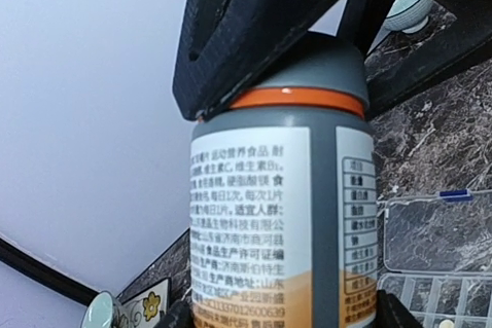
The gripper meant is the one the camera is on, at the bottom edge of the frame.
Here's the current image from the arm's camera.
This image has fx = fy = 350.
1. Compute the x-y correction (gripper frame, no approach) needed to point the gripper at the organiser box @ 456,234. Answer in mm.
right 153 mm / down 109 mm
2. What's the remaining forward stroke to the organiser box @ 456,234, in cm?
14.9 cm
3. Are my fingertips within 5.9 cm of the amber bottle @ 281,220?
yep
